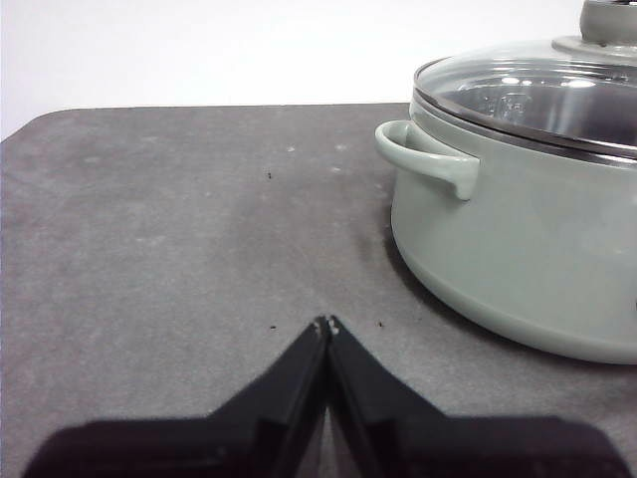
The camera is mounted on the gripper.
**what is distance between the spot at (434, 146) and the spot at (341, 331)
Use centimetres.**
17.4 cm

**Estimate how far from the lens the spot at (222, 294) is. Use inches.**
13.0 in

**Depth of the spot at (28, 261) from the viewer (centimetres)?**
36.1 cm

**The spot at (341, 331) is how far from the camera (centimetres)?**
11.7 cm

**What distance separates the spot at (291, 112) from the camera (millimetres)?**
718 mm

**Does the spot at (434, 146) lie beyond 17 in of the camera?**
no

